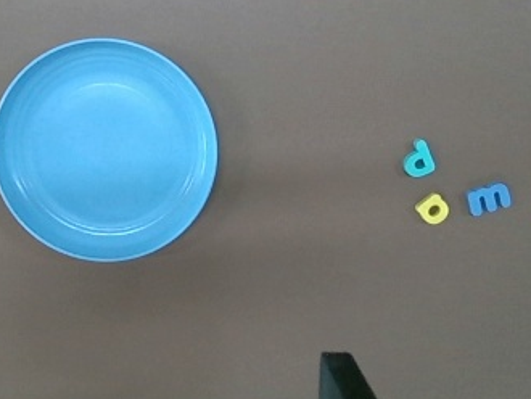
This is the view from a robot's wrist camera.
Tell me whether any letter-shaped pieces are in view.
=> Yes, there are.
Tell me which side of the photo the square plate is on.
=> The plate is round, and it's on the left.
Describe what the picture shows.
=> A round blue plate and three small colorful letter-shaped pieces lie on a plain brownish-grey surface, with a dark gripper tip at the bottom edge.
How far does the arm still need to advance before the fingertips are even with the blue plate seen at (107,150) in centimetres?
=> It's 39.9cm.
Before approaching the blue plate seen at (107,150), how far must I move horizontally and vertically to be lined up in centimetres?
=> About 5.3cm to the left and 1.0cm up.
